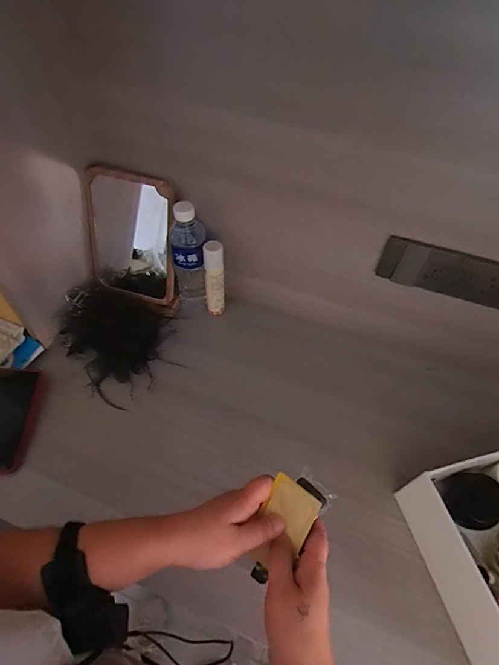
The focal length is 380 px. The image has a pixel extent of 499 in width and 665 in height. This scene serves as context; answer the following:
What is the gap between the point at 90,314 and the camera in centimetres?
69.0

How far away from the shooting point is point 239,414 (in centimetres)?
61.6

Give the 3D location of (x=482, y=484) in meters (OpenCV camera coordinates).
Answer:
(0.310, 0.202, 0.502)

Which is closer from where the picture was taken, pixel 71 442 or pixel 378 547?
pixel 378 547

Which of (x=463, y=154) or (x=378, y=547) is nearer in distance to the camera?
(x=378, y=547)

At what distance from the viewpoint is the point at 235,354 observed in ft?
2.231

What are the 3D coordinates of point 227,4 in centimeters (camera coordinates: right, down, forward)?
(-3.0, -44.1, 50.6)

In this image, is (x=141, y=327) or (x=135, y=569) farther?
(x=141, y=327)

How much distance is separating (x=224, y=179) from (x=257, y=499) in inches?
18.34

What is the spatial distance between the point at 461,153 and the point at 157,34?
0.457 m

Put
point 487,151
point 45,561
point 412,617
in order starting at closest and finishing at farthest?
point 45,561, point 412,617, point 487,151

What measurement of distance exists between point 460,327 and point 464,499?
30.3cm

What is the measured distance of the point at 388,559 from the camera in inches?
20.17

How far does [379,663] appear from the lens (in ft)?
1.513

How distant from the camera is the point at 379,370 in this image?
2.277ft

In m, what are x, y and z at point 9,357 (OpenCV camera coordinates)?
(-0.408, 0.043, 0.641)

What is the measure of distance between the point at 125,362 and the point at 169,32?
47.3cm

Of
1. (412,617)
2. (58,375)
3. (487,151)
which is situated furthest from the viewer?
(58,375)

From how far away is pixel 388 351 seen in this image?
2.280 ft

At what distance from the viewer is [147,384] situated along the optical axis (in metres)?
0.630

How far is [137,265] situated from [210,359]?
635 millimetres

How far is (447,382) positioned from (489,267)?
0.800ft

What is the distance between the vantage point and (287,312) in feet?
2.330
